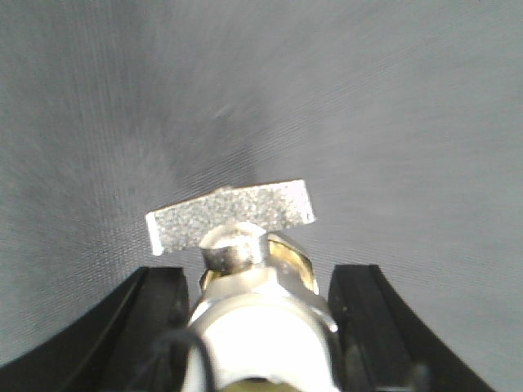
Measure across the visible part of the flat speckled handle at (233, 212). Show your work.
True span ≈ 4.7 cm
Endpoints: (149, 233), (308, 195)
Apparent span = √((308 − 149)² + (233 − 195)²) = 163 px
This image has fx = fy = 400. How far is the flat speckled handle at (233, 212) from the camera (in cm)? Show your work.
Depth = focal length × true span ÷ apparent span = 400 × 4.7 ÷ 163 = 11.5 cm
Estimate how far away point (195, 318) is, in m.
0.09
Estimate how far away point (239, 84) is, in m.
0.20
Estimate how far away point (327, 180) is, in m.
0.20
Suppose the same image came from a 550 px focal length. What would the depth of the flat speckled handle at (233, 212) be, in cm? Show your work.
Depth = focal length × true span ÷ apparent span = 550 × 4.7 ÷ 163 = 15.9 cm
